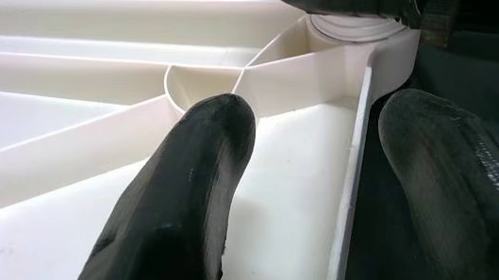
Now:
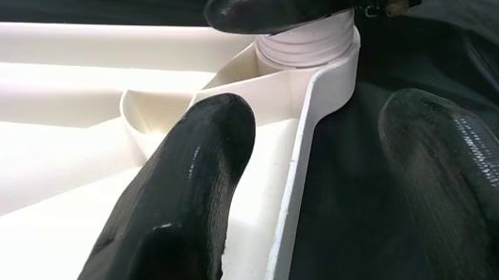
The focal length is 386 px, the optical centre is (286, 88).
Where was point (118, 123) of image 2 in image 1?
[162, 100]
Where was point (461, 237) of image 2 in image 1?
on the gripper
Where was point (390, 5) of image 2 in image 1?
moved
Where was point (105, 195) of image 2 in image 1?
hidden
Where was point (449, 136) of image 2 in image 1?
on the gripper
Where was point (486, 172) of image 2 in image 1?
on the gripper
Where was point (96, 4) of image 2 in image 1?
out of view
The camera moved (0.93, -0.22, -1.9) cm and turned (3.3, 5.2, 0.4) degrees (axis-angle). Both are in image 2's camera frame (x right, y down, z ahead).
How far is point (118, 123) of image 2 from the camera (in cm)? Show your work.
Match in image 1: (162, 100)
Lens distortion: small
Corrected for the turn = (162, 100) rotated by (-3.3, -5.2, -0.4) degrees = (122, 124)
Disparity in x = 122 - 118 = 4 px, too small to triangulate
Depth by eye ~ 18.3 cm
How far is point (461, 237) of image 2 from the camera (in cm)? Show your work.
Match in image 1: it moves with the camera, so can't triangulate
Depth by eye ~ 6.4 cm
